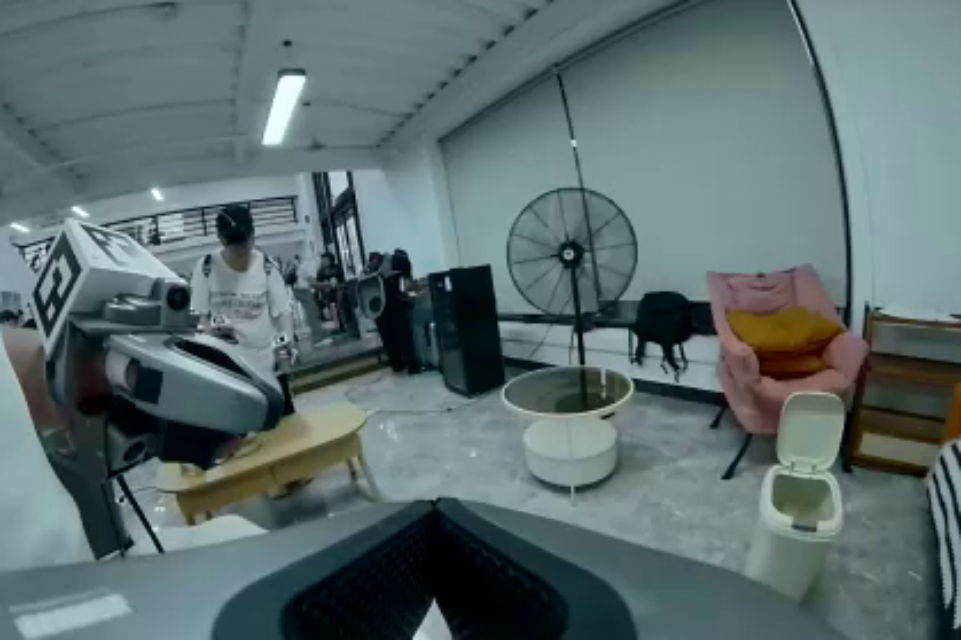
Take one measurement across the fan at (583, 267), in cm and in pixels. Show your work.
Real size ~ 76.0 cm
Edge pixels: (531, 205), (613, 301)
Apparent size = sqrt((613 - 531)**2 + (301 - 205)**2) = 126 px
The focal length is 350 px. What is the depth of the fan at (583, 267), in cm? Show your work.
Depth = focal length * real size / apparent size = 350 * 76.0 / 126 = 211.1 cm
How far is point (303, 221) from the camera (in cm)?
529.3
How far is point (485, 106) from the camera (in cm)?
299.8
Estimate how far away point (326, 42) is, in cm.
200.8
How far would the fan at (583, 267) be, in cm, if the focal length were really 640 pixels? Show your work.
Depth = focal length * real size / apparent size = 640 * 76.0 / 126 = 386.0 cm
